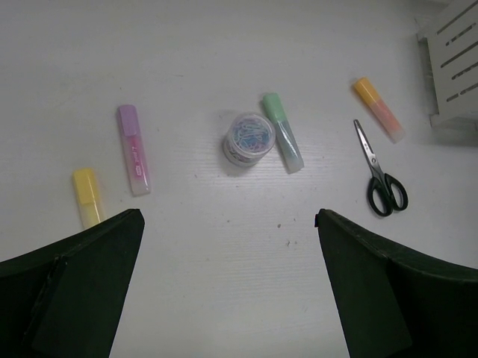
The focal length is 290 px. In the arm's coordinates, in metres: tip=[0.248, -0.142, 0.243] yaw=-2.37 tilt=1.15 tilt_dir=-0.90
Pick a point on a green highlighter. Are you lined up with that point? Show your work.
Green highlighter: pixel (271, 101)
Going straight down, the gripper lands at: (196, 241)
Offset right in the picture ~ 0.100 m
Offset up in the picture ~ 0.196 m
Picture right, in the arm's axes = (cos(yaw), sin(yaw)) = (cos(-2.37), sin(-2.37)) = (-0.717, -0.697)
Picture up, in the arm's axes = (-sin(yaw), cos(yaw)) = (0.697, -0.717)
Move = offset right * picture right + offset up * picture up = 0.100 * (-0.717, -0.697) + 0.196 * (0.697, -0.717) = (0.065, -0.210) m
New position = tip + move = (0.248, -0.142) + (0.065, -0.210) = (0.313, -0.352) m
Distance to move = sqrt(0.065**2 + (-0.210)**2) = 0.220 m
Lined up (within 0.02 m)? 0.220 >= 0.02, so no
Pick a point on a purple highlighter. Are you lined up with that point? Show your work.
Purple highlighter: pixel (133, 149)
Going straight down, the gripper lands at: (196, 241)
Offset right in the picture ~ -0.083 m
Offset up in the picture ~ 0.111 m
Picture right, in the arm's axes = (cos(yaw), sin(yaw)) = (cos(-2.37), sin(-2.37)) = (-0.717, -0.697)
Picture up, in the arm's axes = (-sin(yaw), cos(yaw)) = (0.697, -0.717)
Move = offset right * picture right + offset up * picture up = -0.083 * (-0.717, -0.697) + 0.111 * (0.697, -0.717) = (0.137, -0.022) m
New position = tip + move = (0.248, -0.142) + (0.137, -0.022) = (0.385, -0.164) m
Distance to move = sqrt(0.137**2 + (-0.022)**2) = 0.139 m
Lined up (within 0.02 m)? 0.139 >= 0.02, so no
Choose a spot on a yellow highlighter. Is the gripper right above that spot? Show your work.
Yellow highlighter: pixel (90, 205)
Going straight down, the gripper lands at: (196, 241)
Offset right in the picture ~ -0.125 m
Offset up in the picture ~ 0.039 m
Picture right, in the arm's axes = (cos(yaw), sin(yaw)) = (cos(-2.37), sin(-2.37)) = (-0.717, -0.697)
Picture up, in the arm's axes = (-sin(yaw), cos(yaw)) = (0.697, -0.717)
Move = offset right * picture right + offset up * picture up = -0.125 * (-0.717, -0.697) + 0.039 * (0.697, -0.717) = (0.117, 0.059) m
New position = tip + move = (0.248, -0.142) + (0.117, 0.059) = (0.365, -0.083) m
Distance to move = sqrt(0.117**2 + 0.059**2) = 0.131 m
Lined up (within 0.02 m)? 0.131 >= 0.02, so no
